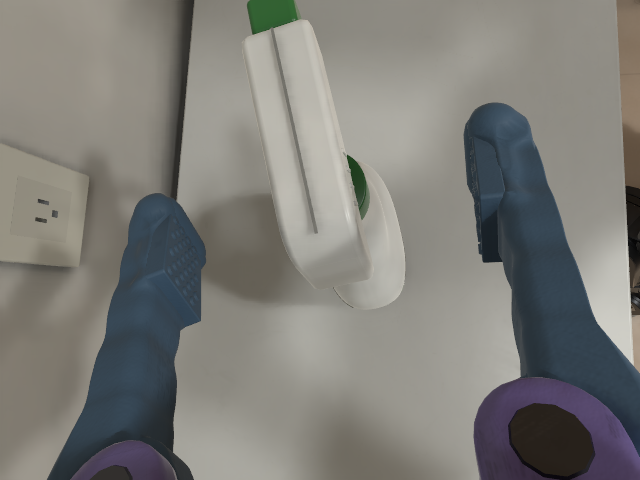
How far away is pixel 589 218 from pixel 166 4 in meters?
0.464

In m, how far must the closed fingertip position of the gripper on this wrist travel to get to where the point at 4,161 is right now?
0.231

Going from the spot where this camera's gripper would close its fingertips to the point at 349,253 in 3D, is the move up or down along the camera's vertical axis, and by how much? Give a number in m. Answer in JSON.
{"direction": "down", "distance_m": 0.021}

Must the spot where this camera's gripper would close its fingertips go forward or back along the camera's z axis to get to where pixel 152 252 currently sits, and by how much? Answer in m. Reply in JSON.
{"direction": "back", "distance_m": 0.021}

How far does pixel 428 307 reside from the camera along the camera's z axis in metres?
0.368

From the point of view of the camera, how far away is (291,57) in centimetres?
12.8

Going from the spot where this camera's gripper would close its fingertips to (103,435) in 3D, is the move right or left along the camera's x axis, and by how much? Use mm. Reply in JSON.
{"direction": "left", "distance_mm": 39}

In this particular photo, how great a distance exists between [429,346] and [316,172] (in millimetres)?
283

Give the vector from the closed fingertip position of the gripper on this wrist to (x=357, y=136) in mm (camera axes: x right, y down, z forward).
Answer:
(36, -85, 267)

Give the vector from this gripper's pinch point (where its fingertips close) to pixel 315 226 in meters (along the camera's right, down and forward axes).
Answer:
(-0.002, 0.012, -0.014)

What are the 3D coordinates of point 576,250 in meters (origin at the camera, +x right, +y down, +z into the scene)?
(0.218, 0.009, 0.351)

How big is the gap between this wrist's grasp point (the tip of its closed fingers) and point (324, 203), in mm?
13

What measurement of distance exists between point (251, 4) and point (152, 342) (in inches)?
4.35

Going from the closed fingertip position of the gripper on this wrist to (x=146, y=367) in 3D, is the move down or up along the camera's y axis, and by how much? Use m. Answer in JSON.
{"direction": "down", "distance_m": 0.044}

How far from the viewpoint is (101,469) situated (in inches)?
2.60

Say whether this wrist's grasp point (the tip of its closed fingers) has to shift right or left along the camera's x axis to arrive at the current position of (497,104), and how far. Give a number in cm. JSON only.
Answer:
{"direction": "right", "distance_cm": 4.8}

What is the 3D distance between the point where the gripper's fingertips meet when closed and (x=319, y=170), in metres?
0.012

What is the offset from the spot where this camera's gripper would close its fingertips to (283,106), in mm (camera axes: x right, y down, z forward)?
(-12, -25, -8)

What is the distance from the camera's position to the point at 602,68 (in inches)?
14.39

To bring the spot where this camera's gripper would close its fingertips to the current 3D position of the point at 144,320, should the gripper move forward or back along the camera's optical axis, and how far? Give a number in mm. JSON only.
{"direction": "back", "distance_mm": 37}
